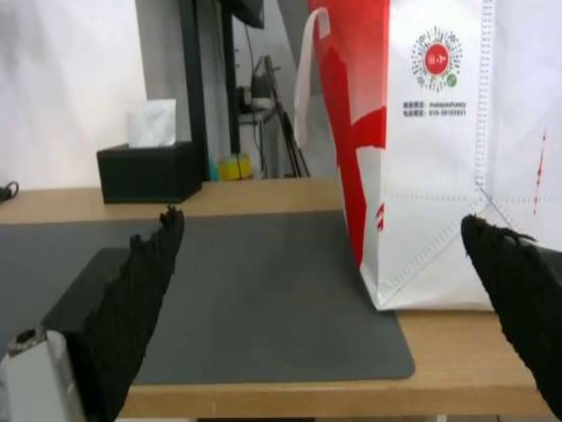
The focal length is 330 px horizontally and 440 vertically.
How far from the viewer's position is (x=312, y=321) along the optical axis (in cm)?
37.3

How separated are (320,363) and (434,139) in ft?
0.653

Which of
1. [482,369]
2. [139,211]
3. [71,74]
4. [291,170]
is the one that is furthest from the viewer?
[291,170]

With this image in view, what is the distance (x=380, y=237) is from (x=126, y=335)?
0.973 ft

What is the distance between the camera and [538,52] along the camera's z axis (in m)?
0.297

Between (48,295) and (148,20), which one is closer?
(48,295)

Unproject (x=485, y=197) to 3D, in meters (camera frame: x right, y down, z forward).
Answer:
(0.203, -0.010, 0.322)

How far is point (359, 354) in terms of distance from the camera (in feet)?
1.065

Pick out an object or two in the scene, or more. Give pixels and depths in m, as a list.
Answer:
- bag (484,147): 0.315 m

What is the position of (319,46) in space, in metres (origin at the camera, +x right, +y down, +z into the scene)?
(0.047, -0.150, 0.407)

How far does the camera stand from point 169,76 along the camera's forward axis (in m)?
1.046

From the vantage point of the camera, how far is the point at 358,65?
1.139 feet

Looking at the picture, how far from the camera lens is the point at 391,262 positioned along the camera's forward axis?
34.9 cm

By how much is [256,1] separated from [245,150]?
0.774 meters

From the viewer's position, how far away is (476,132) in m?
0.315

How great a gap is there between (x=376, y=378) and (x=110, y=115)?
2.974 ft

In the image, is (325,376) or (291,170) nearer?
(325,376)

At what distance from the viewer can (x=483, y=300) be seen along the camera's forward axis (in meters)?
0.342
